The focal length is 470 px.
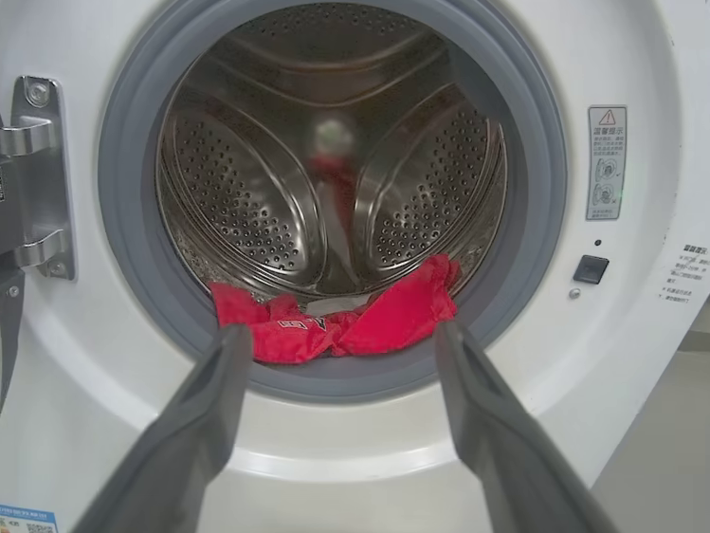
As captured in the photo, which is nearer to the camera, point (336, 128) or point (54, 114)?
point (54, 114)

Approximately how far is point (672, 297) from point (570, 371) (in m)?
0.094

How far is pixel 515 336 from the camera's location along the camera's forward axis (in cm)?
37.8

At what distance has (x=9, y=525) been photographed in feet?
1.386

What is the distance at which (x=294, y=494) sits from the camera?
42.0 cm

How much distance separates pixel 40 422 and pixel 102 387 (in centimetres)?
6.2

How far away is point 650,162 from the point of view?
0.312m

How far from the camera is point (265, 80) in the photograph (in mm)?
588

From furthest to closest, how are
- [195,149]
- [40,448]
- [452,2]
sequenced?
[195,149] → [40,448] → [452,2]

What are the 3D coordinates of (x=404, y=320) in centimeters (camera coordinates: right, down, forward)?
(4.4, 4.8, 41.7)

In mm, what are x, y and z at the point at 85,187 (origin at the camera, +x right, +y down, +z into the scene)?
(-179, -53, 299)

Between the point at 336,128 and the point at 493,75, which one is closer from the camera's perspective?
the point at 493,75

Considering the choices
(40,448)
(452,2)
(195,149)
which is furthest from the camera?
(195,149)

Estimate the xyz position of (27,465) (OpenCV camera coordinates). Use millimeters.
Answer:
(-283, 173, 386)

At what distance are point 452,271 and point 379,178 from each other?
260mm

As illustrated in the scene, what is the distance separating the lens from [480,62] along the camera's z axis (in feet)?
0.918

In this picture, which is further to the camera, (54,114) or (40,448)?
(40,448)

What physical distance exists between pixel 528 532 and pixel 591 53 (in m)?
0.300

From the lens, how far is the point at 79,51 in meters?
0.261

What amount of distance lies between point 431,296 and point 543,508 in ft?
1.197

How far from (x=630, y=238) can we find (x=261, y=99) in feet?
1.516

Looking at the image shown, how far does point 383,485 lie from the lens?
42.0cm

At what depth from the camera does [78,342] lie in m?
0.350
